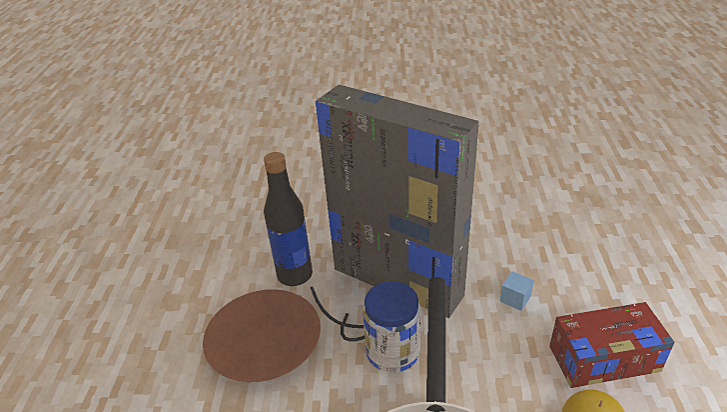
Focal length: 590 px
> Depth reading at the bottle located at column 286, row 225?
Approximately 87.7 cm.
> How far from pixel column 386, row 313 is the bottle located at column 286, row 225?
Approximately 21.9 cm.
> Which of these is closer to the viewer: pixel column 429, row 312 or the plate located at column 261, row 335?
Pixel column 429, row 312.
> Could you figure out which of the jar located at column 391, row 326 and pixel column 500, row 291 is farther away?
Pixel column 500, row 291.
> Taking depth into account, what's the distance between the jar located at column 391, row 326 and the plate located at column 261, row 335?
Approximately 22.9 cm.
> Can you tell how much farther the camera is from pixel column 157, row 240 than from the box located at column 397, row 190?
Approximately 27.2 cm.
